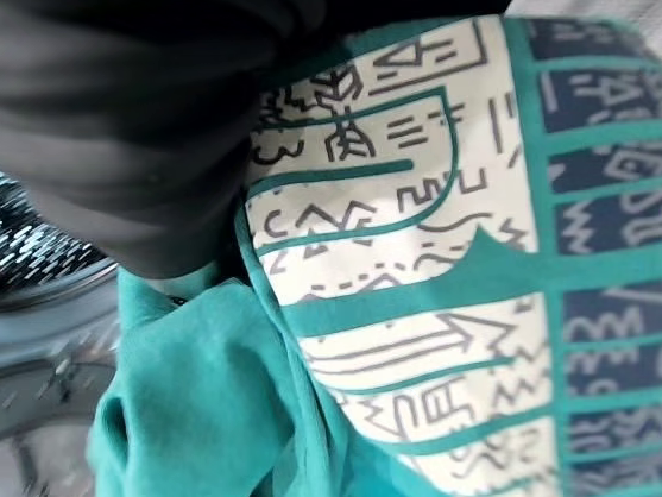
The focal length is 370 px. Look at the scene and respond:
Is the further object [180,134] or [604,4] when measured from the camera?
[604,4]

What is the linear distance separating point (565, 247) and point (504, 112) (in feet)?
0.085

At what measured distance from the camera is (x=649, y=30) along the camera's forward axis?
45.7cm

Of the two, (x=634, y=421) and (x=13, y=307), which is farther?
(x=13, y=307)

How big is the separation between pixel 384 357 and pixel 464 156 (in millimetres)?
40

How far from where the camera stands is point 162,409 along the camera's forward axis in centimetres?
7.7

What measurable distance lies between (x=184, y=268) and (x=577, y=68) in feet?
0.287

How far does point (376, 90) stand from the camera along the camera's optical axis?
7.3 cm

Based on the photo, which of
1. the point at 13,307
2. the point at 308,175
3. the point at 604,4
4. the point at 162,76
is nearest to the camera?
the point at 162,76

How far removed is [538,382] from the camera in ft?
0.235

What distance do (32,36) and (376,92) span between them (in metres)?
0.053

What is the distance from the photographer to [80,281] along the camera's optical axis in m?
0.438

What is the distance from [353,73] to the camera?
0.073 metres

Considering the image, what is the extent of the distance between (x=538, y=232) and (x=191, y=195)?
6.4 cm

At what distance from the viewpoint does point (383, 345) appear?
7.2 cm

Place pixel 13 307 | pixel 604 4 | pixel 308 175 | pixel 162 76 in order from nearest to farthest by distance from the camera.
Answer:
pixel 162 76, pixel 308 175, pixel 13 307, pixel 604 4

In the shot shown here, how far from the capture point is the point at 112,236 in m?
0.074

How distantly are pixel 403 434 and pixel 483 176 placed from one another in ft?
0.170

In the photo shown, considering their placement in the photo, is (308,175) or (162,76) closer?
(162,76)

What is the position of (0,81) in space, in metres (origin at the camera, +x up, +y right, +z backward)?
(0.022, -0.043, -0.048)

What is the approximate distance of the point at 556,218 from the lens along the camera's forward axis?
0.068 meters

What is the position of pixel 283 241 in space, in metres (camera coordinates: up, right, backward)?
(0.001, -0.010, -0.075)

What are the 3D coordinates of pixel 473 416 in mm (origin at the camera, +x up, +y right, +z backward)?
(-33, 27, -72)
